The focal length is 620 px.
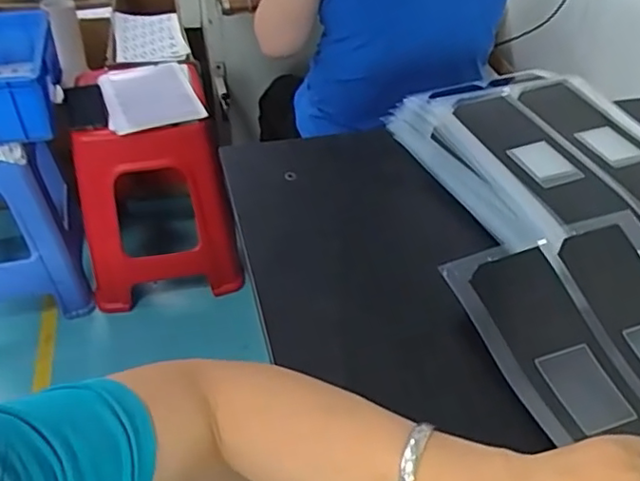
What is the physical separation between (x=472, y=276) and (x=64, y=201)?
1069mm

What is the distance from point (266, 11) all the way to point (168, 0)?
102.2 centimetres

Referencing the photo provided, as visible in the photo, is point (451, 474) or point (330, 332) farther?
point (330, 332)

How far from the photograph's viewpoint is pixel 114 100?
4.140 ft

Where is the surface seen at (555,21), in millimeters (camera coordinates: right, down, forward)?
(607, -565, 1602)

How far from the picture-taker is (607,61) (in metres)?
1.606

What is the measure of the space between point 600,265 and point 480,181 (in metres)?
0.141

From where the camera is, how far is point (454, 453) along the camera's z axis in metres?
0.394

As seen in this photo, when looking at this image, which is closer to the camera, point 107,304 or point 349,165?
point 349,165

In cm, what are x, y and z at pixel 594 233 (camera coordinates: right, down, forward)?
(25.6, -0.7, 57.7)

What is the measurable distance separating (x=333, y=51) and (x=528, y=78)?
0.308 meters

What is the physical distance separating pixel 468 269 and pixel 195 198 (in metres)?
0.900

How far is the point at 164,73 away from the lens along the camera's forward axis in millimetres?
1377

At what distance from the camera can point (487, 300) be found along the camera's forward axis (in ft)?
1.777

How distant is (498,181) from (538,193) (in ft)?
0.137

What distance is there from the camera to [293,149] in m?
0.690

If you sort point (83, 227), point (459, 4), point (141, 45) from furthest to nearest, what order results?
point (141, 45) > point (83, 227) > point (459, 4)

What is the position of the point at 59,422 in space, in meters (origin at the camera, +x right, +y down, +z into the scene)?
(-0.146, 0.102, 0.345)

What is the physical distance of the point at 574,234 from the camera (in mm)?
574

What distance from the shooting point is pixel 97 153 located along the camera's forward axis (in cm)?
123.0

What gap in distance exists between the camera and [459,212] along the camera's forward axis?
2.163 ft

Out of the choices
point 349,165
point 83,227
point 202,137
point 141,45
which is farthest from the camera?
point 141,45

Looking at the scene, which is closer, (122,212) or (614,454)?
(614,454)
